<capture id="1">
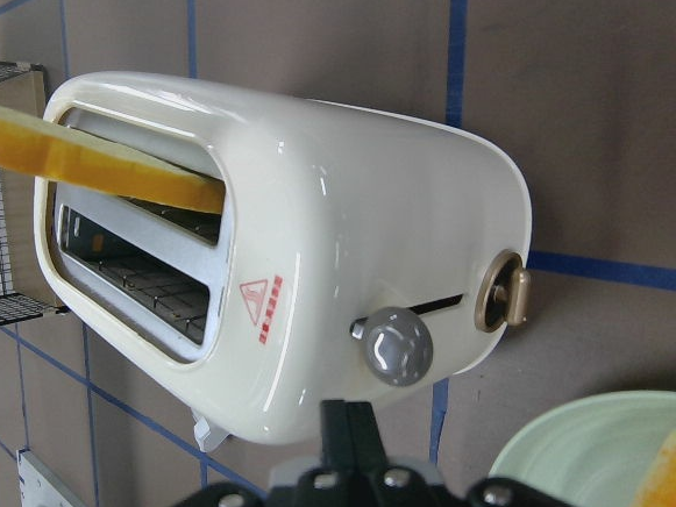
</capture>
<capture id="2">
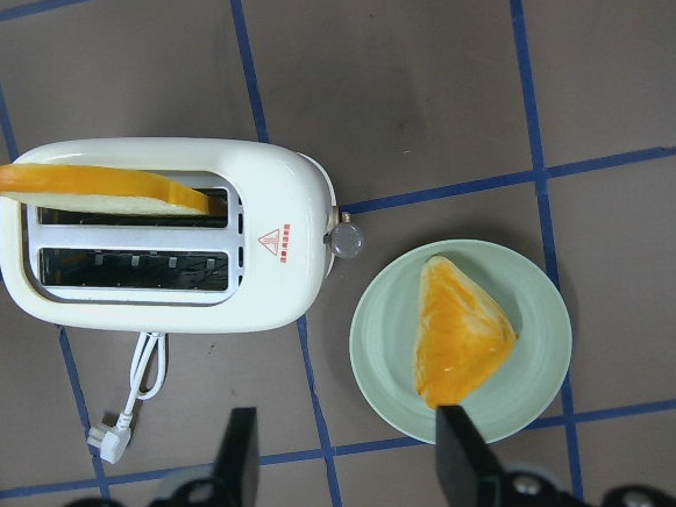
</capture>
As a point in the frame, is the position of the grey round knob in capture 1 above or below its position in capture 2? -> below
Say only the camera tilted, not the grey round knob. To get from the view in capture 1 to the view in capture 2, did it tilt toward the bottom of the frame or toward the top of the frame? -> toward the bottom of the frame
